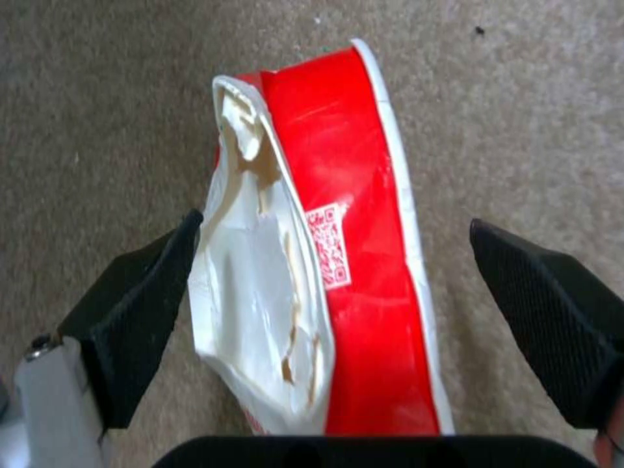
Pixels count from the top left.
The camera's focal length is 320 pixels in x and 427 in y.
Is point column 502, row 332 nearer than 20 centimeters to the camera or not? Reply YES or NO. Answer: YES
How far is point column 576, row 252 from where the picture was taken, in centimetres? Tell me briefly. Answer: Approximately 16 centimeters.
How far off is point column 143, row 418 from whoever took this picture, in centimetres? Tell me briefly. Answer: 15 centimeters from the camera.
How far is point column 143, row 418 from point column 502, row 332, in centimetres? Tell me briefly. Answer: ~17 centimeters
